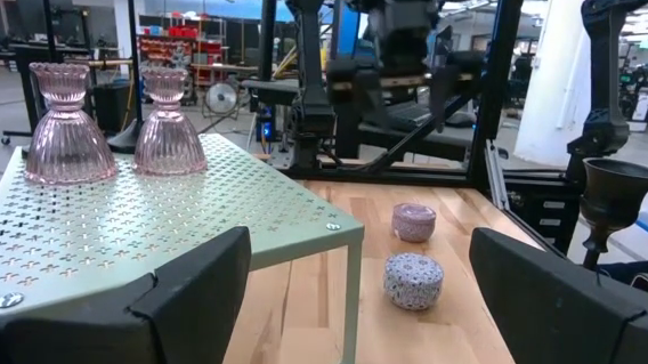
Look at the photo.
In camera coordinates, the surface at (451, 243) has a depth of 0.511 meters.
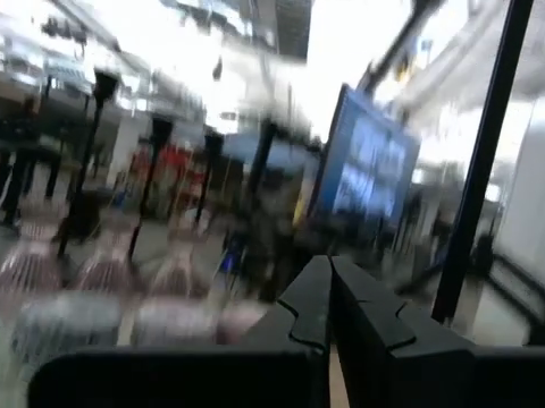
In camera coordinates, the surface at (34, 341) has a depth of 0.217 meters.
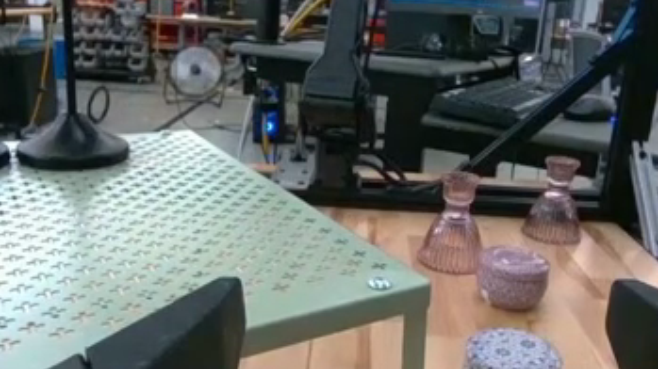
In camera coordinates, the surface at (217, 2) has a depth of 4.224 meters.
